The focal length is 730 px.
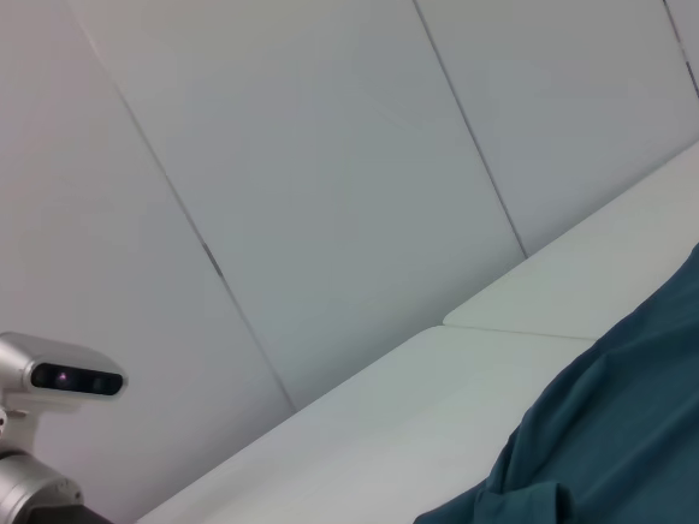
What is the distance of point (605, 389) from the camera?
0.584 metres

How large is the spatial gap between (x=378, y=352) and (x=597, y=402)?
1.387 feet

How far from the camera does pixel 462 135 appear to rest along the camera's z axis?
1000 mm

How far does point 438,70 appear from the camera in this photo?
98.3 cm

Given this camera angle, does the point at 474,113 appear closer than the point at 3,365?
No

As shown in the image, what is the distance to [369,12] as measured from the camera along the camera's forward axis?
0.944 m

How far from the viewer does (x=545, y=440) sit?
55.0 cm

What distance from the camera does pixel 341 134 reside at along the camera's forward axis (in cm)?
93.7

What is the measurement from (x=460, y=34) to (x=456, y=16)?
0.023 m

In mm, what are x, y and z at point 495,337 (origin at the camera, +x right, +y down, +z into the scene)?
(165, 85, 819)

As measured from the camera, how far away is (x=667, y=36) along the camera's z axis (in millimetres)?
1106

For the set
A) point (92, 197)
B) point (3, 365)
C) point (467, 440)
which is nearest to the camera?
point (3, 365)

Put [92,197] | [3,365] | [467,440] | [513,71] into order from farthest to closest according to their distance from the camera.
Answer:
1. [513,71]
2. [92,197]
3. [467,440]
4. [3,365]

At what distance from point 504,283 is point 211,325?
39.5 cm

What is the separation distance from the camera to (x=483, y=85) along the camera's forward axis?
3.292ft

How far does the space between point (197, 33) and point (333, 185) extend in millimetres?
241

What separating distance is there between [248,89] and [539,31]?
1.396 ft

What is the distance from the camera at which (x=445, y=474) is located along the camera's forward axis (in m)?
0.587

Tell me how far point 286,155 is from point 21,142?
0.296m

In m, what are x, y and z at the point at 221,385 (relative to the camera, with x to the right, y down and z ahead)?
(-0.156, 0.151, 0.895)

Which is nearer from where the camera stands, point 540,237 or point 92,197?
point 92,197

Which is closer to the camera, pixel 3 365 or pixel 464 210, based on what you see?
pixel 3 365

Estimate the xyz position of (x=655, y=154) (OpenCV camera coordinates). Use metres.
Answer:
(0.467, -0.165, 1.118)
